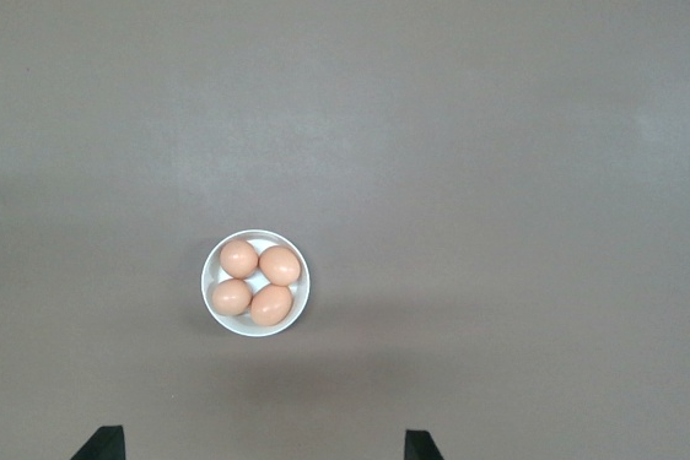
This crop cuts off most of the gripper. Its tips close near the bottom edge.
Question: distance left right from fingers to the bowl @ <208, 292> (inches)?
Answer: About 3 inches to the left, I think.

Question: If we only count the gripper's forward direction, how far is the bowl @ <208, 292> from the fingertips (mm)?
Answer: 366 millimeters from the fingertips.

